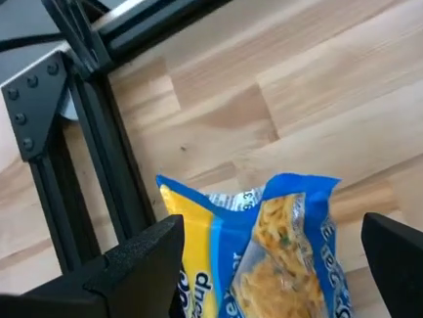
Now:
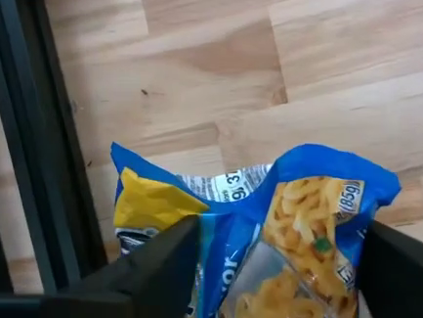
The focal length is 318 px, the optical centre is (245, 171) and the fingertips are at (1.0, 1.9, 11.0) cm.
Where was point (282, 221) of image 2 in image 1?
[262, 227]
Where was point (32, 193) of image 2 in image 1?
[120, 224]
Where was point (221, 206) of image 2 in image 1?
[231, 215]
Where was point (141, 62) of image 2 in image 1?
[178, 128]
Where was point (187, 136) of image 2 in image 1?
[214, 174]
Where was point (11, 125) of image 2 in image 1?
[104, 184]
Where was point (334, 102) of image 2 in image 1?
[311, 133]
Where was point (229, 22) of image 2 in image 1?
[231, 91]
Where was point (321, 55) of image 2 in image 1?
[297, 102]
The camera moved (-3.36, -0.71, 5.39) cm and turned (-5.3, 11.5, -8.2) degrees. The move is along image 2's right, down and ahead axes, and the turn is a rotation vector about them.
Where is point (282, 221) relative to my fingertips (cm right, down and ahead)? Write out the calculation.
Match in image 1: (262, 227)
Lens distortion: small
With the camera's turn undone = (262, 227) rotated by (5.3, -11.5, 8.2) degrees = (192, 195)
Disparity in x = 192 - 282 = -90 px
Pixels from centre = 192 - 245 = -53 px
Depth = (focal length * move right - pixels from centre * move ahead) / disparity = (318 * (-3.36) - (-53) * 5.39) / (-90) = (-1068.48 - (-285.67)) / (-90) = -782.81 / (-90) = 8.7 cm
Right of the camera = (x - centre x) * depth / focal length = (282 - 245) * 8.7 / 318 = 1.0 cm
Down from the camera = (y - centre y) * depth / focal length = (221 - 171) * 8.7 / 318 = 1.4 cm
Offset = (right, down, depth) - fingertips = (1.0, 1.4, 8.7) - (1.0, 1.9, 11.0) = (0.0, -0.5, -2.3) cm
Would the fingertips close on that exact spot? maybe
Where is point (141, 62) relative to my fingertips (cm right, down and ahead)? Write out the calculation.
Match in image 1: (178, 128)
Lens distortion: small
With the camera's turn undone = (178, 128) rotated by (5.3, -11.5, 8.2) degrees = (115, 79)
Disparity in x = 115 - 141 = -26 px
Pixels from centre = 115 - 245 = -130 px
Depth = (focal length * move right - pixels from centre * move ahead) / disparity = (318 * (-3.36) - (-130) * 5.39) / (-26) = (-1068.48 - (-700.7)) / (-26) = -367.78 / (-26) = 14.1 cm
Right of the camera = (x - centre x) * depth / focal length = (141 - 245) * 14.1 / 318 = -4.6 cm
Down from the camera = (y - centre y) * depth / focal length = (62 - 171) * 14.1 / 318 = -4.8 cm
Offset = (right, down, depth) - fingertips = (-4.6, -4.8, 14.1) - (1.0, 1.9, 11.0) = (-5.6, -6.7, 3.1) cm
Would the fingertips close on that exact spot? no
